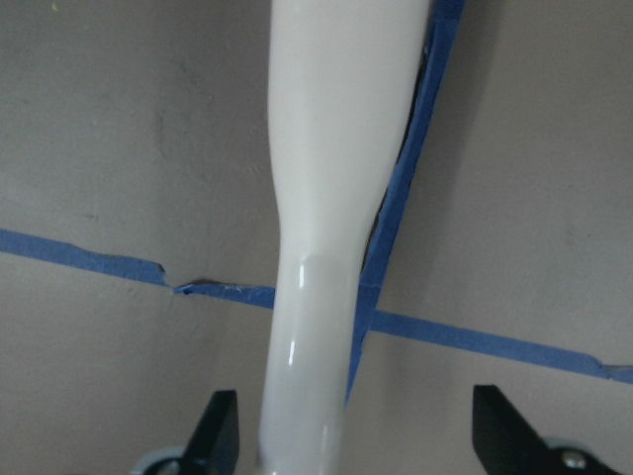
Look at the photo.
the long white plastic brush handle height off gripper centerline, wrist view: 4.2 inches up.
